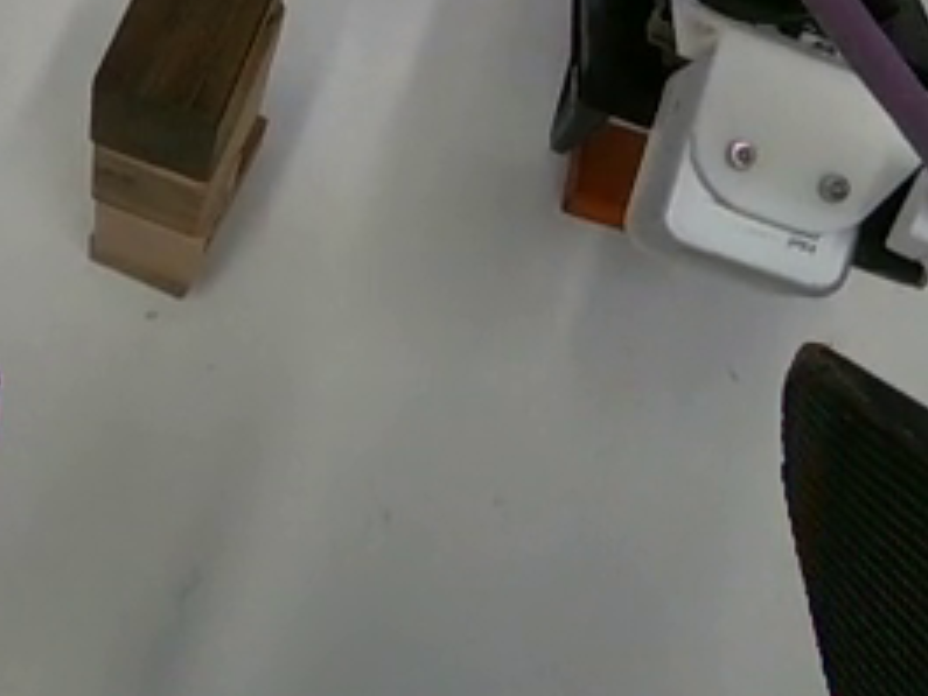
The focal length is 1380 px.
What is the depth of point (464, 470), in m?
0.396
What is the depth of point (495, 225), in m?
0.433
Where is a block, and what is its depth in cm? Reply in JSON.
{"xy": [194, 29], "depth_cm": 31.5}
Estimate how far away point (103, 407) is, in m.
0.378
